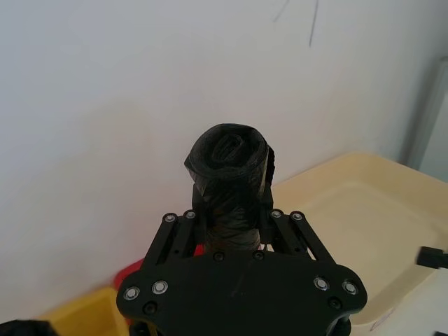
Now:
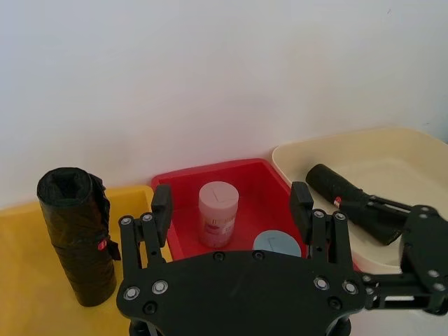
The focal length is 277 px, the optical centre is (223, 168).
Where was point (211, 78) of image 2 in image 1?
[143, 168]
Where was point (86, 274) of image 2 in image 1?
out of view
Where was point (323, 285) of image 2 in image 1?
on the gripper
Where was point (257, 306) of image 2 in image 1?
on the gripper
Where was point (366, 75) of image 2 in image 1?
[300, 117]
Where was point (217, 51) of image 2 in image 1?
[142, 143]
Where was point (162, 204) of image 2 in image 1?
moved
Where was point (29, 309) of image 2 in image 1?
out of view
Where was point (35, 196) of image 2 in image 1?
out of view
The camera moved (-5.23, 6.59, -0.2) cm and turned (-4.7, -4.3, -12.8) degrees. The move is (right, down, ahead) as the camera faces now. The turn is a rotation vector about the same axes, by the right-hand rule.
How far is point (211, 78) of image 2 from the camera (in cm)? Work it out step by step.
Match in image 1: (143, 168)
Lens distortion: small
Without the rotation = (143, 168) rotated by (4.7, 4.3, 12.8) degrees = (169, 130)
Shift in y = 130 − 78 = 52 px
Pixels from centre = 130 − 168 = -38 px
Depth = (focal length × move down − pixels from centre × move ahead) / shift = (277 × 6.59 − (-38) × (-0.2)) / 52 = (1825.43 − 7.6) / 52 = 1817.83 / 52 = 35.0 cm
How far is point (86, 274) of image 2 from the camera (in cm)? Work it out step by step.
Match in image 1: out of view, so can't triangulate
Depth ≈ 26.8 cm
